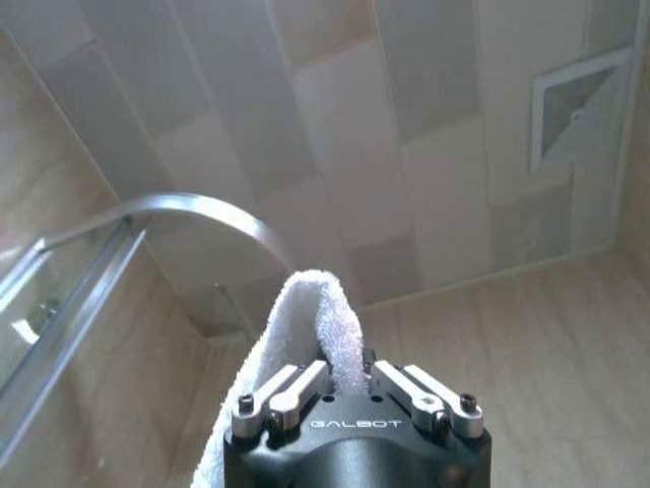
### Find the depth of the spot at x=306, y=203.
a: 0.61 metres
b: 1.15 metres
b

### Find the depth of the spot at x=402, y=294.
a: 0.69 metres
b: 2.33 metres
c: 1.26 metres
c

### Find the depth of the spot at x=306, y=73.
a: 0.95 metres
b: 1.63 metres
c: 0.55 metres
a

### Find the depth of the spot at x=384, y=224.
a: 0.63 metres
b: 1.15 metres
b

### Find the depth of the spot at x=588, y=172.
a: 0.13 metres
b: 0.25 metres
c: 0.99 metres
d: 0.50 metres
c

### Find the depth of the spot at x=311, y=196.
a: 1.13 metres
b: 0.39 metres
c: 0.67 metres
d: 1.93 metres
a

